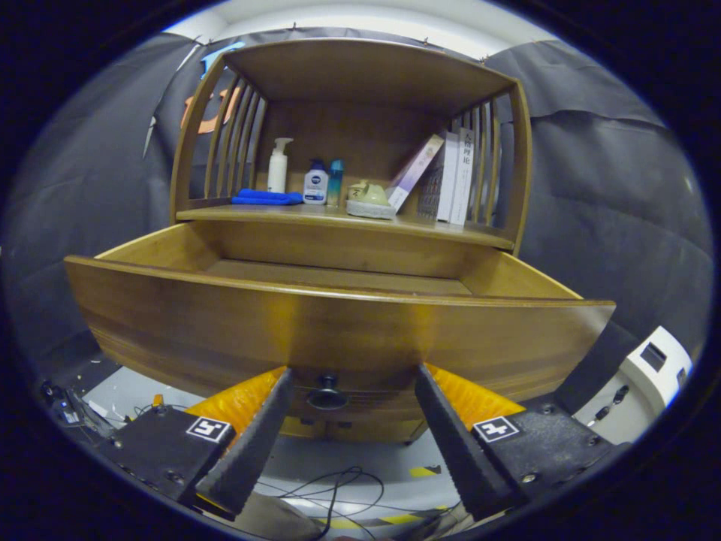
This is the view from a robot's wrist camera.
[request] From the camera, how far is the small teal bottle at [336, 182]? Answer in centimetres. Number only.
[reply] 58.5
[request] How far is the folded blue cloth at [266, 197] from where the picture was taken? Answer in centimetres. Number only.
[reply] 48.1
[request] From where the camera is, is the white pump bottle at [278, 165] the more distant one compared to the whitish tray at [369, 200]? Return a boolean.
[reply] true
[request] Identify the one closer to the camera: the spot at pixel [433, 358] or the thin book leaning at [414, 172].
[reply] spot at pixel [433, 358]
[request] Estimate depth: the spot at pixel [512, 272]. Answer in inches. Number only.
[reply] 11.7
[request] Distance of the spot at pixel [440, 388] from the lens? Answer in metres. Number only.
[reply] 0.109
